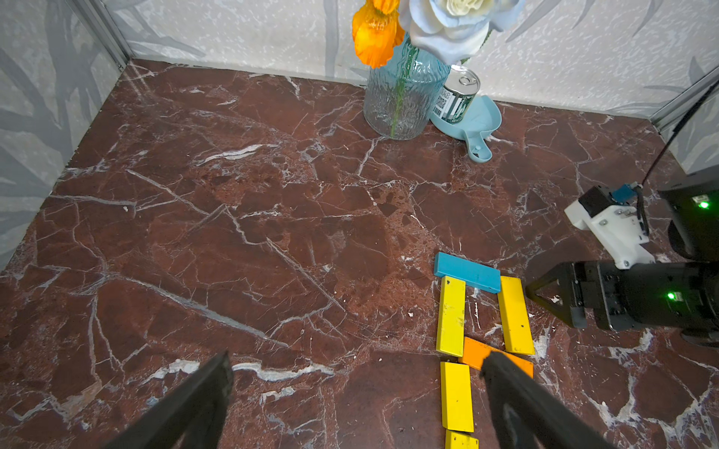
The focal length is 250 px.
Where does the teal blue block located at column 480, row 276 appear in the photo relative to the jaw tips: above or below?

Above.

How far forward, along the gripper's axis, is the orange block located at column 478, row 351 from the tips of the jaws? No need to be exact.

About 14 centimeters.

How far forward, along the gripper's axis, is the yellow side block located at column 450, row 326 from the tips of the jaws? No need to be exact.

About 16 centimeters.

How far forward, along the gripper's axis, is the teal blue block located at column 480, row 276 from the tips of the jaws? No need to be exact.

About 22 centimeters.

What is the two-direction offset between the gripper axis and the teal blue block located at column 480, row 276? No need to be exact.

Right: 17 centimeters, down: 13 centimeters.

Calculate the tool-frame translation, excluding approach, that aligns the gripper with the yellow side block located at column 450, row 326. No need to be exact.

Right: 12 centimeters, down: 16 centimeters.

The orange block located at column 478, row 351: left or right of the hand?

Right.

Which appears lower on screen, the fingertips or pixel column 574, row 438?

Pixel column 574, row 438.

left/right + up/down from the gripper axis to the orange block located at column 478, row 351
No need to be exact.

Right: 15 centimeters, down: 18 centimeters.

